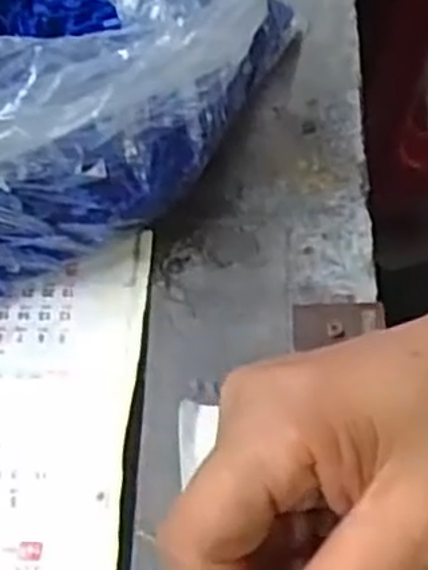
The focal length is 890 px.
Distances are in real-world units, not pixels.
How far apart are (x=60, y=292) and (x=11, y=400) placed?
5.4cm

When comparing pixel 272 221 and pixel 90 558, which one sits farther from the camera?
pixel 272 221

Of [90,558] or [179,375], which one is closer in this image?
[90,558]

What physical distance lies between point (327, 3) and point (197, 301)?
199 millimetres

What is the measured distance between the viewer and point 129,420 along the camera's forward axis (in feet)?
1.108

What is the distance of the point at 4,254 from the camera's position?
1.175 feet

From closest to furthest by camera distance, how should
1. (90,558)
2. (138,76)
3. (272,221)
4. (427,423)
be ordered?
(427,423), (90,558), (138,76), (272,221)

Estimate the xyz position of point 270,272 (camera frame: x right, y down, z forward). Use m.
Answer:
(0.024, -0.005, 0.380)

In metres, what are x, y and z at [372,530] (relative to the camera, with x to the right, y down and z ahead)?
(0.037, 0.058, 0.211)

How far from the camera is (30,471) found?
0.331m

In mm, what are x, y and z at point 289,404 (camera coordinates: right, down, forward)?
(18, 29, 211)

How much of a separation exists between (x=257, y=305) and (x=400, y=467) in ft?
0.540

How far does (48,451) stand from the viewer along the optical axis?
334 mm

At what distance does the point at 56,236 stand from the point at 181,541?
0.583 feet

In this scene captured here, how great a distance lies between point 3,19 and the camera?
0.424 m

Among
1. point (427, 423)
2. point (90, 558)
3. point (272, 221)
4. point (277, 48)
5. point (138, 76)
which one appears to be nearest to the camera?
point (427, 423)

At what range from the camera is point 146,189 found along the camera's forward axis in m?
0.364

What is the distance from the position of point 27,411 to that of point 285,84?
0.685 ft

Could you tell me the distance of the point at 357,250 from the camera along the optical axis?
384mm

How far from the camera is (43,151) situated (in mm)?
340

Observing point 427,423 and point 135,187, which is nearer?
point 427,423

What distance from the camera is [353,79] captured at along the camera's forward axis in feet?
1.454

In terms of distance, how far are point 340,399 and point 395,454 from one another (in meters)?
0.018
